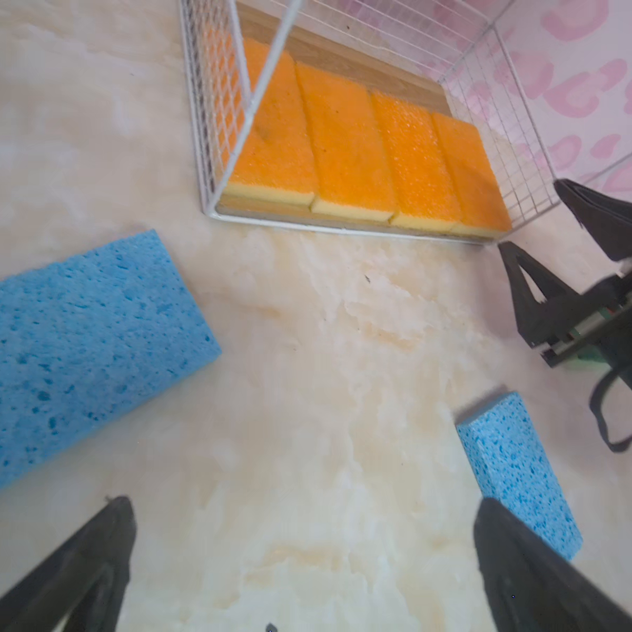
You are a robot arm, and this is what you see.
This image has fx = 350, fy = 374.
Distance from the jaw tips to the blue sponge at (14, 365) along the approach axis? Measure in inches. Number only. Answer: 2.6
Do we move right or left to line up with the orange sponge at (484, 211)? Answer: right
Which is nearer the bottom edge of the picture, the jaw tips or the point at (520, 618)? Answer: the point at (520, 618)
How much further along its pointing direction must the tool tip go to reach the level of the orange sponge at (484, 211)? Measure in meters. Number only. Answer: 0.275
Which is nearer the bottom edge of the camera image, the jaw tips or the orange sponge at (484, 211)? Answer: the jaw tips
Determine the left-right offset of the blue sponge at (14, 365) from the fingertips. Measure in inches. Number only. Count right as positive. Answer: -4.7
